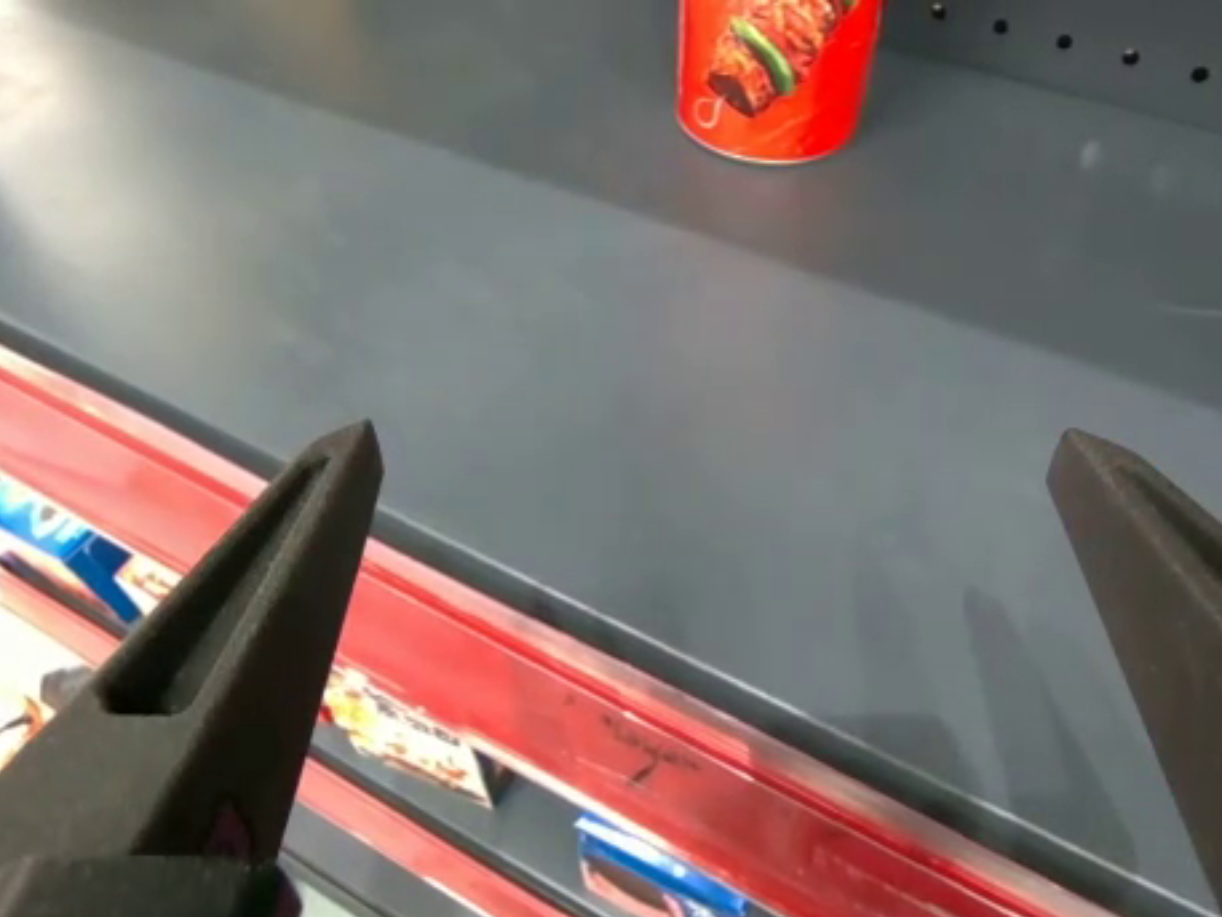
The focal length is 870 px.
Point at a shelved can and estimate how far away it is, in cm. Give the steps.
Pixel: (774, 76)
Opposite edges: (677, 81), (865, 81)
Apparent size = 865 - 677 = 188 px
True size ≈ 6.6 cm
Distance from the camera = focal length · true size / apparent size = 870 · 6.6 / 188 = 30.5 cm
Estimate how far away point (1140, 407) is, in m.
0.244
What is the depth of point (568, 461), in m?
0.238
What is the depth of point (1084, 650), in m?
0.204
